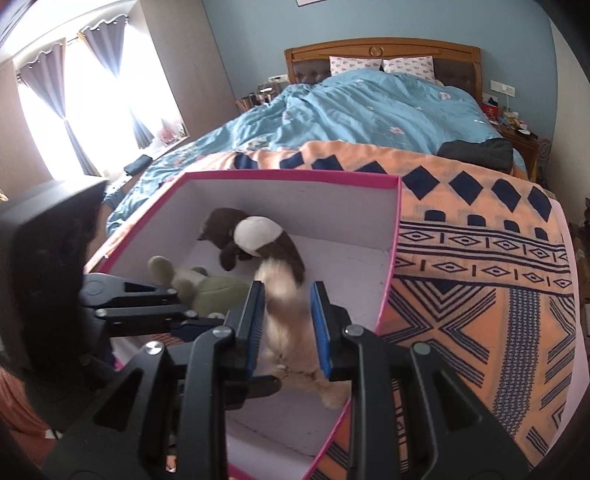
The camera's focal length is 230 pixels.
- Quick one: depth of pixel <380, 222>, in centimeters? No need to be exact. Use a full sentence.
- Pixel <380, 222> appears at a camera distance of 21 cm.
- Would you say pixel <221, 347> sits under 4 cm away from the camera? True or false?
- False.
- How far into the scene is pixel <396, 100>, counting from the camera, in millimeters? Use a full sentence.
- Measured from the camera, pixel <396, 100> is 925 mm away.
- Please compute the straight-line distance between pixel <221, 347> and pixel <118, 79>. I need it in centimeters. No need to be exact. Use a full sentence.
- A string stretched from pixel <221, 347> to pixel <118, 79> would measure 271 cm.
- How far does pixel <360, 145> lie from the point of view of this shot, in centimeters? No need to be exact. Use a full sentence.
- The camera is separated from pixel <360, 145> by 41 cm.
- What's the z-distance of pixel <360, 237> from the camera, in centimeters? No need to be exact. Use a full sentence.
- From where the picture was taken, pixel <360, 237> is about 24 cm away.
